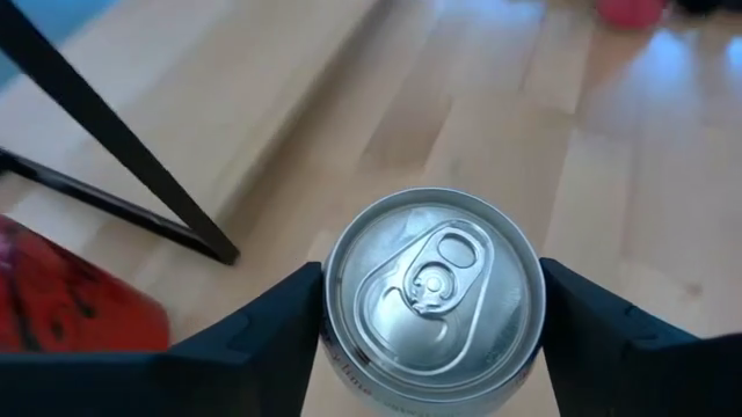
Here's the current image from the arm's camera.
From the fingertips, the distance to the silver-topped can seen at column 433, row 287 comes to 0.8 inches.
